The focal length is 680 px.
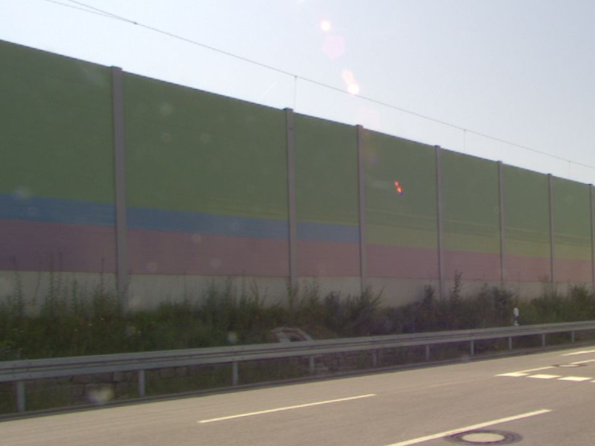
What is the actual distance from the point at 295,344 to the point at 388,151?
9166mm

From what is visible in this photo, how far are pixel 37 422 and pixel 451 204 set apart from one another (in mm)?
16994

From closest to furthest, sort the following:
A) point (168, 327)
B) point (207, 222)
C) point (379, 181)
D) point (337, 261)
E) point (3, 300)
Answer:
point (3, 300) → point (168, 327) → point (207, 222) → point (337, 261) → point (379, 181)

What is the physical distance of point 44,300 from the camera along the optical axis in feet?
51.6

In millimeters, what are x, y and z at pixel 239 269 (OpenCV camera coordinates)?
(-1452, 1178, 18668)

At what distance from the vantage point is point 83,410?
38.6 ft

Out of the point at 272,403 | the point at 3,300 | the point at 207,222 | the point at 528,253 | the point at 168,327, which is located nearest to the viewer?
the point at 272,403

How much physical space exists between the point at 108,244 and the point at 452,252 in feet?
39.9

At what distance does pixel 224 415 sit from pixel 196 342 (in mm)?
7066

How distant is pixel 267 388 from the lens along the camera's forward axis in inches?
535

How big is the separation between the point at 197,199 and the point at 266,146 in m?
2.61

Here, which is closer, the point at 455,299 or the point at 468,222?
the point at 455,299

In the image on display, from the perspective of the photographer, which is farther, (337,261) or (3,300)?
(337,261)

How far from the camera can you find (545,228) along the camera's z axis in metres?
28.2

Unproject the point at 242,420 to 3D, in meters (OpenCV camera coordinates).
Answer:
(-0.69, 2.40, 8.78)

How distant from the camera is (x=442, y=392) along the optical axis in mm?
10687

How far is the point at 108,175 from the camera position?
16884mm

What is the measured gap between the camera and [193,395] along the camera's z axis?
43.3 ft

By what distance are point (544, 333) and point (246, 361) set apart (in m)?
11.6

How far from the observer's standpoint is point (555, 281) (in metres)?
28.2

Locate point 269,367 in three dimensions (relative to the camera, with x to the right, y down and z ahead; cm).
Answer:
(-63, 323, 1605)

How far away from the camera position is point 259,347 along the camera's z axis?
14.9m

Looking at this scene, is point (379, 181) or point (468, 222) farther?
point (468, 222)
